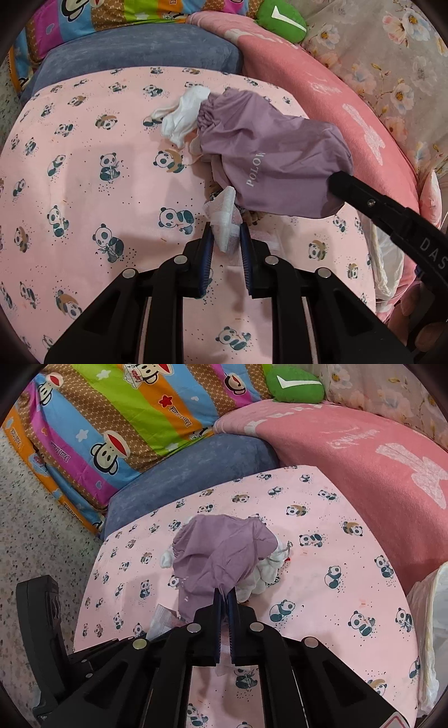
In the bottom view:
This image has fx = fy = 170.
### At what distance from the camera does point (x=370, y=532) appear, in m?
Somewhere near 0.196 m.

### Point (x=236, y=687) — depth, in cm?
Approximately 15.2 cm.

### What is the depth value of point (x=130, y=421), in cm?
The camera is 52.3 cm from point (x=130, y=421).

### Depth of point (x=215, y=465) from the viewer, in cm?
Its depth is about 54.3 cm.

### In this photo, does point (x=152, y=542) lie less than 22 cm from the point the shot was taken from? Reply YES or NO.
NO

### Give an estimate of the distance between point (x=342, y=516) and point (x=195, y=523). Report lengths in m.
They're about 0.229 m apart.

